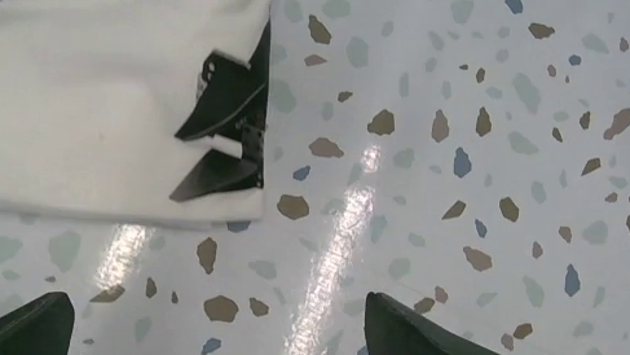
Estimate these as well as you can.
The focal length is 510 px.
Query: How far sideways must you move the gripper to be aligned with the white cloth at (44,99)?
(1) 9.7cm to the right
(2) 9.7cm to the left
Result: (2)
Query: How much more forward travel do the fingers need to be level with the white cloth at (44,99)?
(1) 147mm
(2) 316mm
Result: (1)
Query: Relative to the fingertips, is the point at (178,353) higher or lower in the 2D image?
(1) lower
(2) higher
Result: (1)
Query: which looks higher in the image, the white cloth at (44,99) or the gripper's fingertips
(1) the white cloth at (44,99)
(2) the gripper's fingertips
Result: (1)
